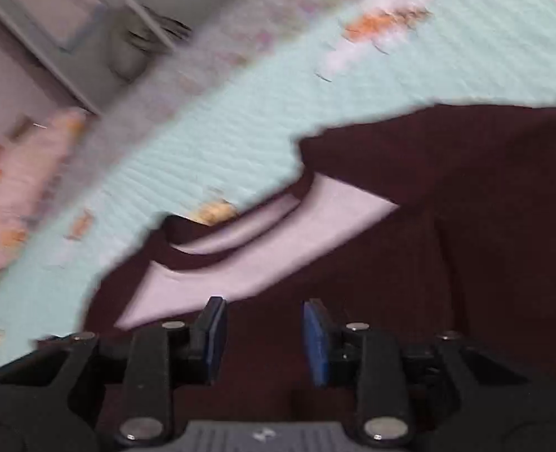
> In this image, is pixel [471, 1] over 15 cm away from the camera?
yes
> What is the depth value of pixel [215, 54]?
85.5 cm
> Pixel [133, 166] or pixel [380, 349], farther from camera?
pixel [133, 166]
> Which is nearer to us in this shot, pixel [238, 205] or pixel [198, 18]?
pixel [238, 205]
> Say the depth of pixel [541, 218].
14.9 cm
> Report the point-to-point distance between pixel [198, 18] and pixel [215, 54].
140.7 cm
